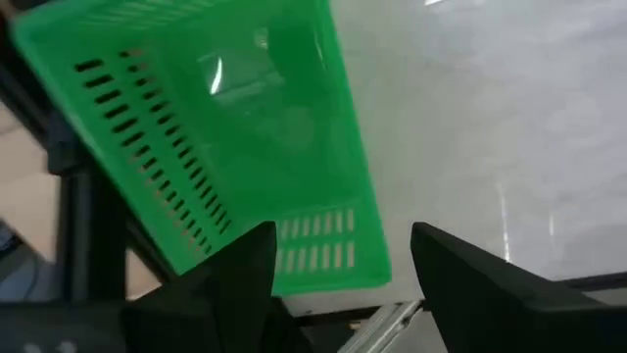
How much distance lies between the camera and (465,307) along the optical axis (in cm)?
7.4

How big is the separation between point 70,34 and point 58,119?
45 mm

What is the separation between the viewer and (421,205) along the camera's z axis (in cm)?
21.8

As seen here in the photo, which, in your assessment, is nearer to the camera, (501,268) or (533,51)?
(501,268)

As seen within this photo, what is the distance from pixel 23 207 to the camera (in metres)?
0.263

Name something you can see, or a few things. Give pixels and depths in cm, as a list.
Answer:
- green basket [230,127]: 20.7 cm

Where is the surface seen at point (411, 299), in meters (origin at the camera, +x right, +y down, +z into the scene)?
(0.083, 0.104, 0.273)

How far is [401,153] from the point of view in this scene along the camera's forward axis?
0.198 m

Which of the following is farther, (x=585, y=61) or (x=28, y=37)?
(x=585, y=61)

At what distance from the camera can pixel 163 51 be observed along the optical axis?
0.604 ft

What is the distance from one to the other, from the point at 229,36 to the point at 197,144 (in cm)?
7.7

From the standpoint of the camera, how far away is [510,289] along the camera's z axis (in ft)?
0.200

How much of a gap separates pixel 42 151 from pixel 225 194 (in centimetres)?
13.0

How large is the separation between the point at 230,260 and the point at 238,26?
14.1 centimetres

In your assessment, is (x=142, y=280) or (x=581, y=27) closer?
(x=581, y=27)

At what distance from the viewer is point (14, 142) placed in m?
0.223

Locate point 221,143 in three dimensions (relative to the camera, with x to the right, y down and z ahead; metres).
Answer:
(-0.064, -0.024, 0.215)

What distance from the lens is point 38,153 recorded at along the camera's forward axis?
0.738ft
